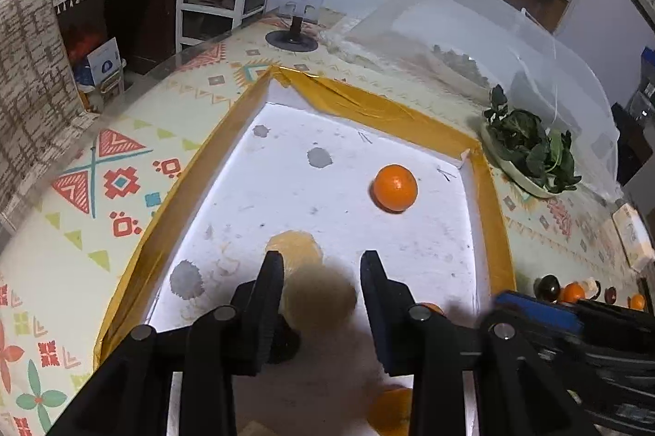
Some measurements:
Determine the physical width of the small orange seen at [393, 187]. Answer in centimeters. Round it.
Around 4cm
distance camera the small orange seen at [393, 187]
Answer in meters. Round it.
Around 0.21m
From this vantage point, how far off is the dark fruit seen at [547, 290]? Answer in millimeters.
Around 199mm
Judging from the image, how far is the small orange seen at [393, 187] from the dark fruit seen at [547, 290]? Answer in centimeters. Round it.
Around 20cm
